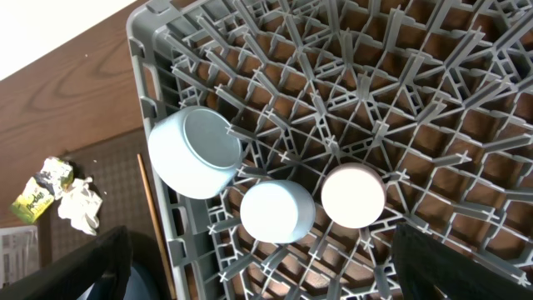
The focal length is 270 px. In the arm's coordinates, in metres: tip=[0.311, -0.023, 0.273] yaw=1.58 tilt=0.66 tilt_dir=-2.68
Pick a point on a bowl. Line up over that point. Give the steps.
Bowl: at (195, 152)
Where the gripper would land: (322, 211)
Offset right in the image ~ -0.126 m
Offset up in the image ~ 0.058 m
Image right, in the arm's axes = (cos(yaw), sin(yaw)) = (cos(1.58), sin(1.58)) = (-0.009, 1.000)
Image up, in the arm's axes = (-sin(yaw), cos(yaw)) = (-1.000, -0.009)
Move = offset right * image right + offset up * image up = -0.126 * (-0.009, 1.000) + 0.058 * (-1.000, -0.009) = (-0.057, -0.127) m
Target = tip + move = (0.311, -0.023) + (-0.057, -0.127) = (0.254, -0.150) m
Distance to move = sqrt((-0.057)**2 + (-0.127)**2) = 0.139 m
Lined up already (within 0.02 m)? 0.139 >= 0.02, so no
